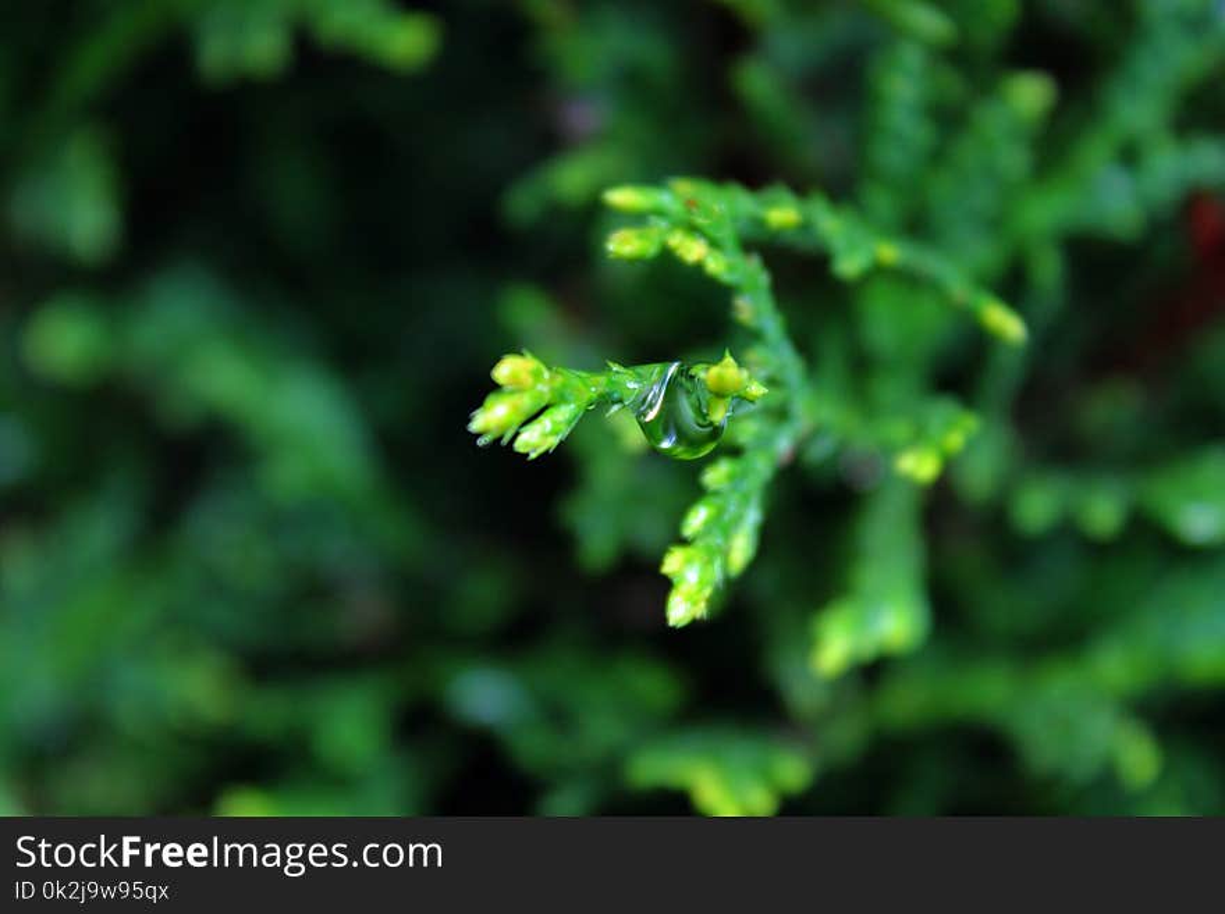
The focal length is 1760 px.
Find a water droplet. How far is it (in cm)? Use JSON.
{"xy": [677, 413], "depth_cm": 8.2}
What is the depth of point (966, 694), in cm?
11.6
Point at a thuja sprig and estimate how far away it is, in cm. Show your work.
Position in the image: (780, 362)
Edges: (700, 187), (738, 575)
Apparent span = √((738 - 700)² + (575 - 187)²) = 390 px
Physical span ≈ 2.0 cm
Distance = focal length · physical span / apparent span = 1760 · 2.0 / 390 = 9.0 cm
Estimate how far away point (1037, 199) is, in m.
0.112
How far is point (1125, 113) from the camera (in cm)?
11.4
